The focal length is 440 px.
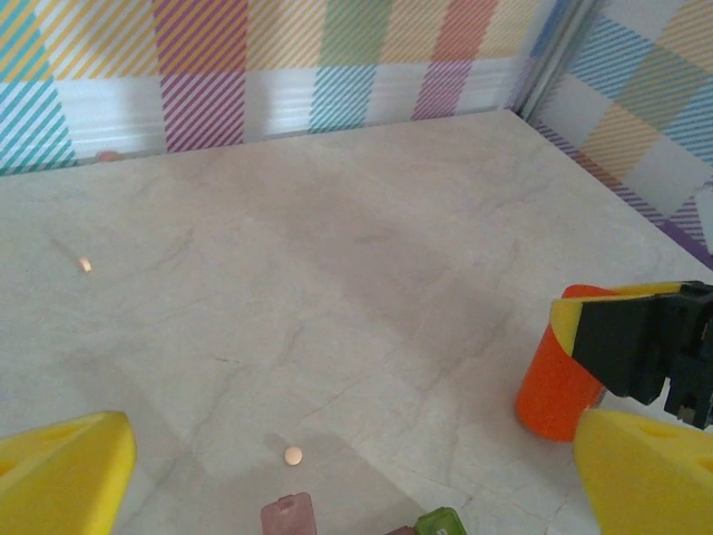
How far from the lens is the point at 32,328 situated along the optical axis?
309 millimetres

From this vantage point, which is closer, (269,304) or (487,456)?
(487,456)

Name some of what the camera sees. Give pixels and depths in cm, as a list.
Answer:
- orange bottle [557,373]: 30.3 cm
- small round pill [292,455]: 28.8 cm

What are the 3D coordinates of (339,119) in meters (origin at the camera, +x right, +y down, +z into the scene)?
(-0.014, -0.197, 0.578)

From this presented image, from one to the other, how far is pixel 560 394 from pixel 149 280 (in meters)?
0.327

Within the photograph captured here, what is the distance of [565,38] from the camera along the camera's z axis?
67.5 centimetres

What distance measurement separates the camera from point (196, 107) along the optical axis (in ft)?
1.525

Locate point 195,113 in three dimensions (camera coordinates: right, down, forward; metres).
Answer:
(-0.166, -0.168, 0.468)

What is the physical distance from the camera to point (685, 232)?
628 millimetres

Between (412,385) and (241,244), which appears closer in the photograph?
(412,385)

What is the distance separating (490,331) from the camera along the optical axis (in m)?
0.402

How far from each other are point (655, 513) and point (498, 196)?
0.521m

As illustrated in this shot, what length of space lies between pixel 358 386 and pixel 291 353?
0.058 meters

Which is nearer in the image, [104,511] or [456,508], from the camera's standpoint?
[104,511]

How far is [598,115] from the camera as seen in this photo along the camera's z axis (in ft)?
2.261

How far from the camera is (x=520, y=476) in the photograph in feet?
1.035

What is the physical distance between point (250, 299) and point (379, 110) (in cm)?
36.5

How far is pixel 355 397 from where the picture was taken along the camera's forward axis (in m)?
0.329
